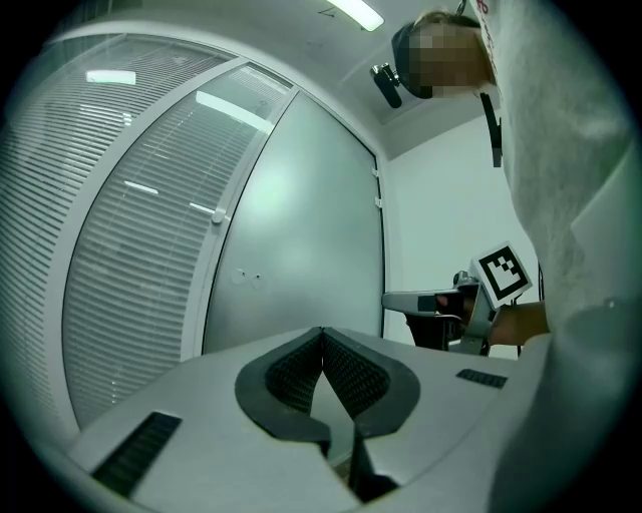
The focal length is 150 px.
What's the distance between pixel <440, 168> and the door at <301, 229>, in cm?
125.5 cm
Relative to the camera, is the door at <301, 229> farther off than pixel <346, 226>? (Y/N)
N
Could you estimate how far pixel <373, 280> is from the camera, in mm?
821 mm
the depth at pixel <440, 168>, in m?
0.942 m
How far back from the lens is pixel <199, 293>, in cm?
31.7 cm
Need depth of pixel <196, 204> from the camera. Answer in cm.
35.2 cm
